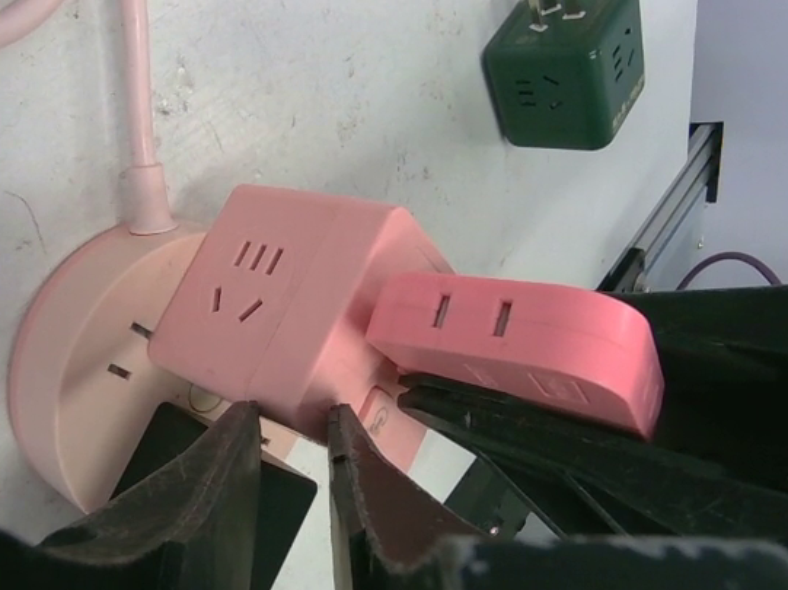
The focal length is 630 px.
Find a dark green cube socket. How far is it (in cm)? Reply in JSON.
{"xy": [562, 72], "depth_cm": 29.0}
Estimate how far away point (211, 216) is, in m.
0.218
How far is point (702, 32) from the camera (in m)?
0.591
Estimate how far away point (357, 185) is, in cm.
26.8
